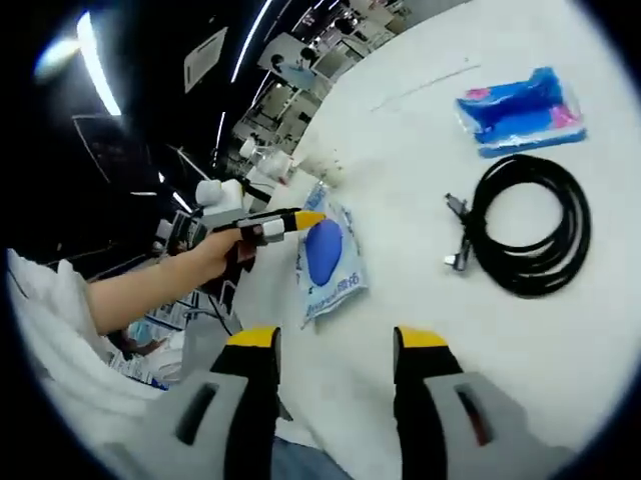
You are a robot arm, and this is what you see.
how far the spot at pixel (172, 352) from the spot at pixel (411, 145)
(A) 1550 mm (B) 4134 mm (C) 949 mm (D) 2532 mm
(C)
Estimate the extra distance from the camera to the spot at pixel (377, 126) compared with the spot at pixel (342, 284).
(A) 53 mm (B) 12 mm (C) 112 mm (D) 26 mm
(C)
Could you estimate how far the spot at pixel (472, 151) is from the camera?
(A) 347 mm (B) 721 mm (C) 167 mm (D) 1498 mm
(C)
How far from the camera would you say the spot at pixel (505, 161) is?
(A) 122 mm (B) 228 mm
(A)
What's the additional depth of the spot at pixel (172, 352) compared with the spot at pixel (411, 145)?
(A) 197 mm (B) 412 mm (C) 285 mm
(C)
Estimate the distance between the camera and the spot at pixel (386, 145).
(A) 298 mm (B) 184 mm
(A)
